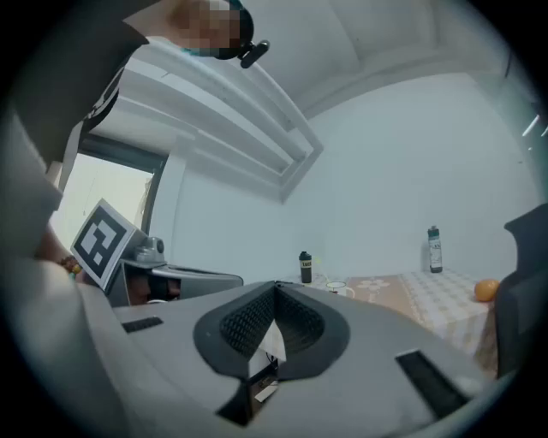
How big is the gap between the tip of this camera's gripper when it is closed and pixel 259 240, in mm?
896

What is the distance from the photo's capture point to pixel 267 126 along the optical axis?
0.866 m

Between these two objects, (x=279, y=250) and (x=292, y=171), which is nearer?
(x=279, y=250)

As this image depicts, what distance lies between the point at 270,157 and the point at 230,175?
531mm

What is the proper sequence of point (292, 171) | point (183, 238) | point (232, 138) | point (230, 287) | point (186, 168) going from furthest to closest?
point (292, 171) → point (232, 138) → point (186, 168) → point (183, 238) → point (230, 287)

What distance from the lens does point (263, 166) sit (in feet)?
4.051

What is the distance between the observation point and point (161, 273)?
0.283 feet

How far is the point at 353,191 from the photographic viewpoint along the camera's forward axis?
89.3 cm

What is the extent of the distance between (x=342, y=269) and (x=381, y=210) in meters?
0.509

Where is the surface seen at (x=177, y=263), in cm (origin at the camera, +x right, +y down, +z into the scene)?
(-48.8, 23.3, 53.7)

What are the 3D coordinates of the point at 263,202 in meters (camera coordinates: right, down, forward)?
(-0.103, -0.134, 1.121)

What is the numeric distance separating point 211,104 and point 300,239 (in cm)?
138.8

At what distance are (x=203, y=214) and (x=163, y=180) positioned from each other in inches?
11.34

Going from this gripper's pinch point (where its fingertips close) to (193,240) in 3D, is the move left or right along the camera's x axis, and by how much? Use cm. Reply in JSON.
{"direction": "left", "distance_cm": 43.4}

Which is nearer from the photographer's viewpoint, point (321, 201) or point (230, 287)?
point (230, 287)

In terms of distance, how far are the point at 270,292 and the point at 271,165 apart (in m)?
1.374

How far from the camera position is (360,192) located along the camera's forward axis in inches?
33.56

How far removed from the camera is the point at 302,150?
1.177 meters

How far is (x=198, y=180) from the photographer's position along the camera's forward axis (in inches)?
27.93

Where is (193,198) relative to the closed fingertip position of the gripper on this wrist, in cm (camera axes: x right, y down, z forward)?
(-46.4, -16.6, 56.7)

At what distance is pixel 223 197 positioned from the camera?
2.731ft

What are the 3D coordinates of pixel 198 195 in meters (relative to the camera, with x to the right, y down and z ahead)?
(-0.457, -0.132, 0.696)

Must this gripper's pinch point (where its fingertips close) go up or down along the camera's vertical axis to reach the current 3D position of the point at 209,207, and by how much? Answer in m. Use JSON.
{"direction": "up", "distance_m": 0.115}

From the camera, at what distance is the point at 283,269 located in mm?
1127

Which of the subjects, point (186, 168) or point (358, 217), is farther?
point (358, 217)

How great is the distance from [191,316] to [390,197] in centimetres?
108.3

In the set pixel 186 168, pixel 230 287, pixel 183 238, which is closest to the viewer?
pixel 230 287
